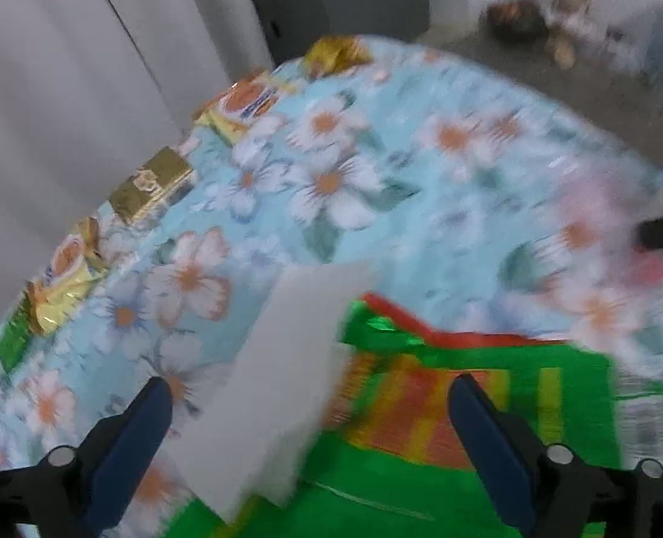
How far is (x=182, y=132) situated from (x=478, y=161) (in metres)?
0.981

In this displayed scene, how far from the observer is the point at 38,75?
1.754 ft

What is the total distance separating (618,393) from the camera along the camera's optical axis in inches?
5.04

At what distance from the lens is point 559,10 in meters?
1.068

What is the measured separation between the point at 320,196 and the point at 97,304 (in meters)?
0.186

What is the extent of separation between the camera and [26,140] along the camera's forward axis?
0.596 meters

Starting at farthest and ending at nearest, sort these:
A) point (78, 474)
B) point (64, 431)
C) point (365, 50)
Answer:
point (365, 50) → point (64, 431) → point (78, 474)

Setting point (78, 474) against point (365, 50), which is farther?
point (365, 50)

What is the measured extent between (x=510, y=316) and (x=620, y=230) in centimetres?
11.4

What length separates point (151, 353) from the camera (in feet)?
0.697

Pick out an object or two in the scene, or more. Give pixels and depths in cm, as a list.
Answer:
- green snack bag [401, 471]: 12.7 cm

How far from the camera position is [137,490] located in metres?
0.168

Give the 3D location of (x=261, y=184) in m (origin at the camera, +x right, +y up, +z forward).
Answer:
(-0.049, 0.060, 0.254)

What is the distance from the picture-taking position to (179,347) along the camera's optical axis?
0.212 metres

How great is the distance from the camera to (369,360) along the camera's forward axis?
184 millimetres

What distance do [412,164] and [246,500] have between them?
22.7 centimetres

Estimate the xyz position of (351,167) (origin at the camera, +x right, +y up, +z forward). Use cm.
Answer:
(1.4, 6.9, 24.5)

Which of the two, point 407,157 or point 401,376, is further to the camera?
point 407,157
